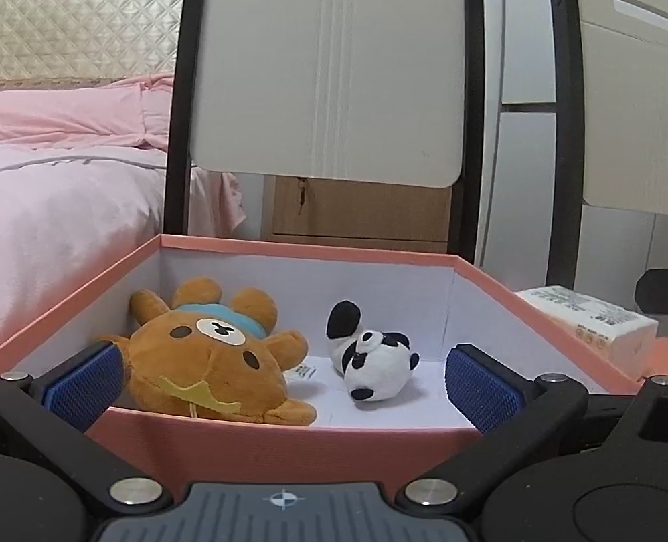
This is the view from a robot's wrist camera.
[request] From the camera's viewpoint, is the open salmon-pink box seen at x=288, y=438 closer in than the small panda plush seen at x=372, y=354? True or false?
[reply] True.
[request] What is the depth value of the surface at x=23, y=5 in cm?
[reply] Around 101.1 centimetres.
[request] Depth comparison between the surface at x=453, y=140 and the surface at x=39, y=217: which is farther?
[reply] The surface at x=453, y=140.
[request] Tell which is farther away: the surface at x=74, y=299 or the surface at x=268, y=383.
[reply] The surface at x=268, y=383.
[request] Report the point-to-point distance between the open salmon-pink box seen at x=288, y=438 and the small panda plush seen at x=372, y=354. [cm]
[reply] Around 25.8 centimetres.
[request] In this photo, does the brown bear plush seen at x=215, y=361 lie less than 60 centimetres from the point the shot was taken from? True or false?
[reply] True.
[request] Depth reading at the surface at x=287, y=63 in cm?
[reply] Around 49.3 centimetres.
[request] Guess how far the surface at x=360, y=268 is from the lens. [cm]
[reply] Around 48.5 centimetres.
